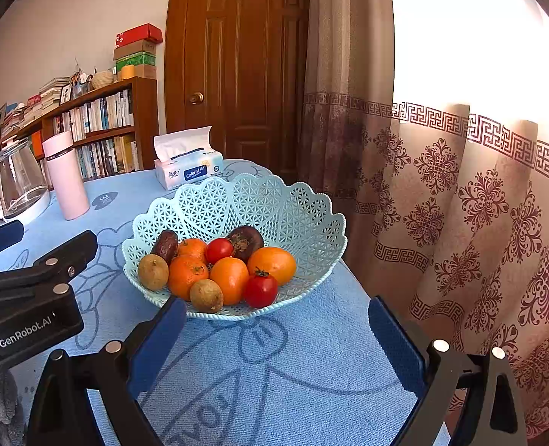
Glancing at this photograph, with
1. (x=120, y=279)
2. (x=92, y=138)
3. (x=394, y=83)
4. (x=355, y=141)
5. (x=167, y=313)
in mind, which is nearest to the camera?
(x=167, y=313)

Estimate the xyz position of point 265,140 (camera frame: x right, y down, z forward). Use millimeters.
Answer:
(-50, -463, 1245)

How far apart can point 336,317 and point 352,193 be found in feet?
2.666

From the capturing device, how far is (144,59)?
0.851 meters

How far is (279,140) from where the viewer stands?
1247 millimetres

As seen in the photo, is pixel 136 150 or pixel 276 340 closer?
pixel 276 340

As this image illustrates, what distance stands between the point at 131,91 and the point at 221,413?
134.1 centimetres

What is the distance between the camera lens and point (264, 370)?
0.464 ft

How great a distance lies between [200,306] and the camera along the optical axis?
6.10 inches

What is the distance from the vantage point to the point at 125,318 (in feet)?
0.554

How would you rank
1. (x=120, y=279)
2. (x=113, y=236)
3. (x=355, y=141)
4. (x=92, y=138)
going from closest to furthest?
(x=120, y=279), (x=113, y=236), (x=355, y=141), (x=92, y=138)

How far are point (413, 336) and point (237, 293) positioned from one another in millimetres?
140

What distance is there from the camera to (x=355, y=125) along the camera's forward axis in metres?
0.794

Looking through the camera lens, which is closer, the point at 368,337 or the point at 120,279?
the point at 368,337

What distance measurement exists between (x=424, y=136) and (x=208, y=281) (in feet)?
1.831

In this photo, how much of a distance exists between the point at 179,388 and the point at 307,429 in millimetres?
91

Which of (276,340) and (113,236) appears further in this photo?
(113,236)

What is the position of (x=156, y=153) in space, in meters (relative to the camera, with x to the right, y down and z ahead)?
(-0.230, -0.139, 0.401)

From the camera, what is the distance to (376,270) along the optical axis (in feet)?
2.136

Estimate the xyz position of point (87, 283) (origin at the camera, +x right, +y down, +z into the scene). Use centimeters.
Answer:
(-21.6, 6.6, 19.7)

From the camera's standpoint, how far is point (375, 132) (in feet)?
2.450

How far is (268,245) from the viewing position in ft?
0.886

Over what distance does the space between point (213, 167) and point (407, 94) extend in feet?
1.616
